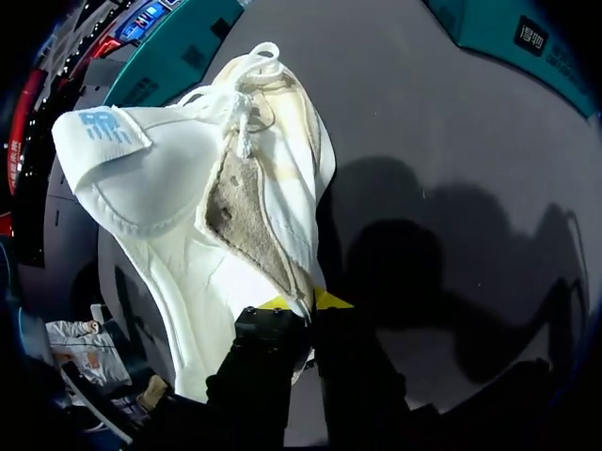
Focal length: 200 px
(1) Determine the additional camera distance of the surface at (338, 94) over the surface at (448, 128). Answer in mm. Answer in a sentence.
Solution: The depth of the surface at (338, 94) exceeds that of the surface at (448, 128) by 39 mm.
(2) What depth would a depth sensor at the camera report for the surface at (197, 85)? Answer in mm. Answer in a sentence.
Solution: The surface at (197, 85) appears at a camera distance of 263 mm.
(3) I want to know how far the surface at (352, 97) is from the camera. Answer in mm. Answer in a sentence.
Solution: From the lens, the surface at (352, 97) is about 159 mm away.
(4) How far does the surface at (441, 94) lie from the point of view of this shot? Answer in mm. Answer in a sentence.
Solution: The camera sees the surface at (441, 94) at a depth of 128 mm.
